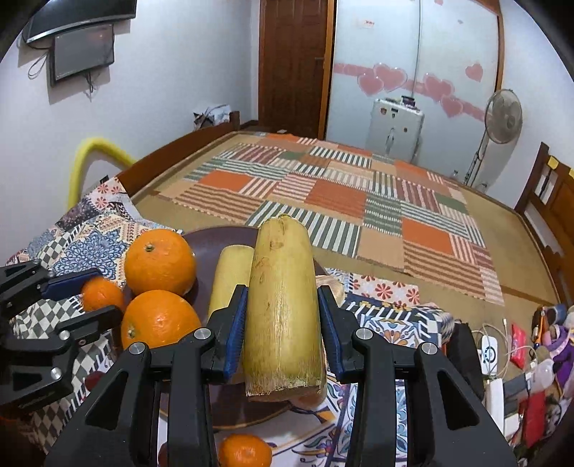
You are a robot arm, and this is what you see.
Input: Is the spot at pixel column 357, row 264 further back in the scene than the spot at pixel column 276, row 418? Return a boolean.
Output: true
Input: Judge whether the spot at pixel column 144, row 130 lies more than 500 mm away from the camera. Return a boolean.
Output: true
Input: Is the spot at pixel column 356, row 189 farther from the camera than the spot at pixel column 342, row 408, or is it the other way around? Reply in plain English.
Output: The spot at pixel column 356, row 189, by depth.
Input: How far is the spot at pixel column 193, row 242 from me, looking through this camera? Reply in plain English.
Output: The camera is 226 mm from the spot at pixel column 193, row 242.
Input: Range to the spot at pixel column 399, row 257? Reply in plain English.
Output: It's about 496 mm away.
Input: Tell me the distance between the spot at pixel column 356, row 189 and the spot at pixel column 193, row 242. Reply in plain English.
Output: The distance is about 645 mm.
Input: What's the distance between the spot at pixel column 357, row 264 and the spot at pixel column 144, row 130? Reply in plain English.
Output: I get 1531 mm.
